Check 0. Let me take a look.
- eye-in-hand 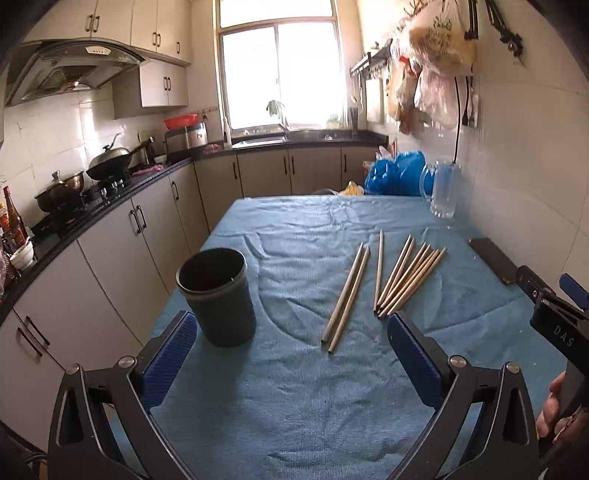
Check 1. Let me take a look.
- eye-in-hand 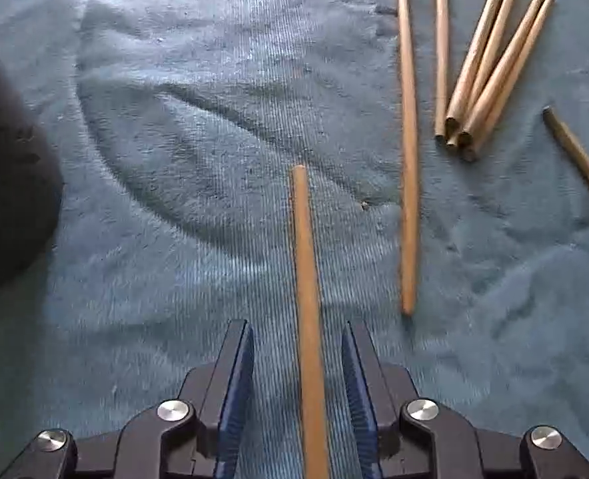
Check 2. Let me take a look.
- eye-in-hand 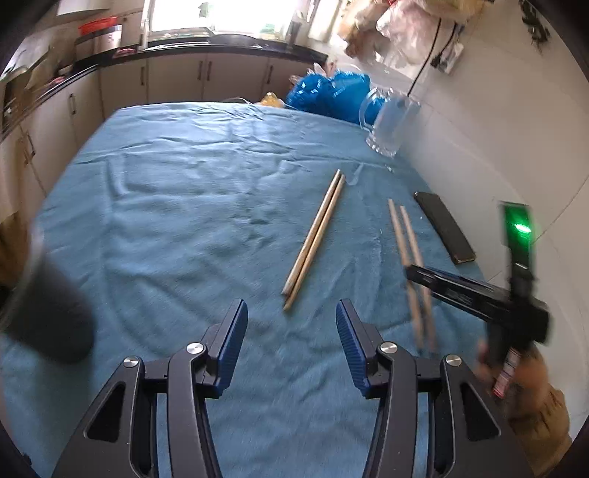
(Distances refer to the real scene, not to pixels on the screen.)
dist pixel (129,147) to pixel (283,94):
1.2m
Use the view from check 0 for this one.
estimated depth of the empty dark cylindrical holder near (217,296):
0.2m
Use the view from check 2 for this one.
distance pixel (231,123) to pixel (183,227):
0.3m
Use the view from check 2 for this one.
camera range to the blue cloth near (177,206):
0.2m
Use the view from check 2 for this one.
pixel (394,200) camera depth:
0.4m
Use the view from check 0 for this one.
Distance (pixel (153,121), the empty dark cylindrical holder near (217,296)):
2.2m
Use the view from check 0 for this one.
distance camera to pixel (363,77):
1.4m
